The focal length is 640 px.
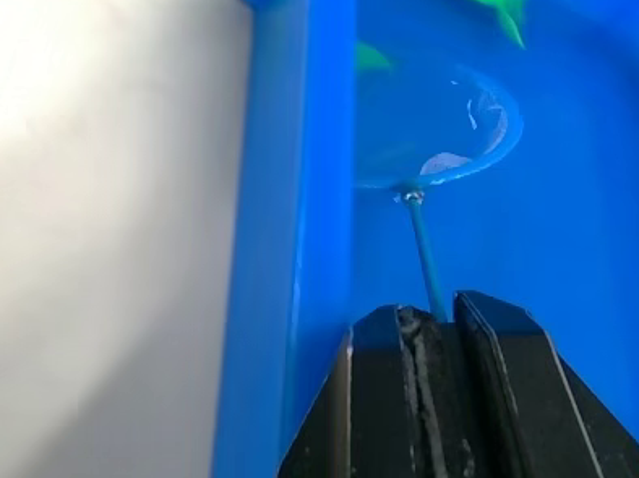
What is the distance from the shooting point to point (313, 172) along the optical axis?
11.7cm

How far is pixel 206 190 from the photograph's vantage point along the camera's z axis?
185 mm

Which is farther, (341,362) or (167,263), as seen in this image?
(167,263)

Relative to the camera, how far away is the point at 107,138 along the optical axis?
0.597ft

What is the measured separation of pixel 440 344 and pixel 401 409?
0.051 feet

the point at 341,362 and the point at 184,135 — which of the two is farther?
the point at 184,135

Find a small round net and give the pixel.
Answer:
(441, 127)

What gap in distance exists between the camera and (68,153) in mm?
175

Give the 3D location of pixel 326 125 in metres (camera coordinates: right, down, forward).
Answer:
(0.002, -0.021, 0.124)

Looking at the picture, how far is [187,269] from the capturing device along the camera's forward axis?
0.173 metres

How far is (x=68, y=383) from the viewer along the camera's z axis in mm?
150

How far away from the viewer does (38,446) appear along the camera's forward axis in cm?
14.2

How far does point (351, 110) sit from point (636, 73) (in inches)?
7.99

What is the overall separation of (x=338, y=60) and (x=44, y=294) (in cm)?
8.8

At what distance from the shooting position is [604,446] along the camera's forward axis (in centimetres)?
5.8

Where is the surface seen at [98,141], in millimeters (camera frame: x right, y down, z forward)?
(-59, -26, 181)

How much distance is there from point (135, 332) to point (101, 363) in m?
0.011

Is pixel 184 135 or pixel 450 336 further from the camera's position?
pixel 184 135

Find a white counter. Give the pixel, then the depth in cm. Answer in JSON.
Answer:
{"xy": [51, 232], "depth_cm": 16.4}
